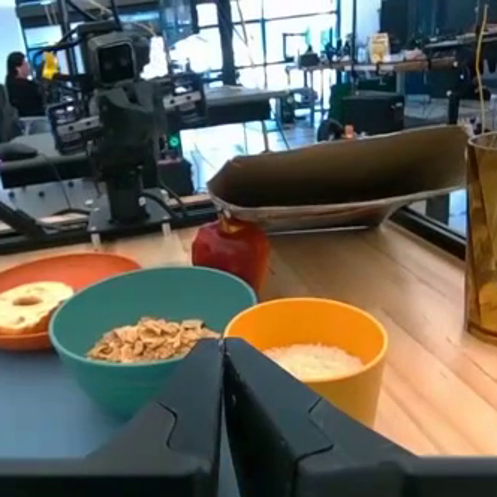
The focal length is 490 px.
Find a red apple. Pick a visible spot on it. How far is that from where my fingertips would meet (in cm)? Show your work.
Where the fingertips would meet: pixel (226, 354), depth ≈ 10.9 cm
Red apple: pixel (231, 246), depth ≈ 45.4 cm
Ahead = object depth − fingertip depth = 45.4 − 10.9 = 34.5 cm
Right of the fingertips ≈ 3.8 cm
Down from the fingertips ≈ -4.2 cm
Distance = √(ahead² + right² + down²) = √(34.5² + 3.8² + (-4.2)²) = 35.0 cm
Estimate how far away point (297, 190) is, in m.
0.548
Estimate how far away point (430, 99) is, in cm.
462.1
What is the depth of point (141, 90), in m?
0.538
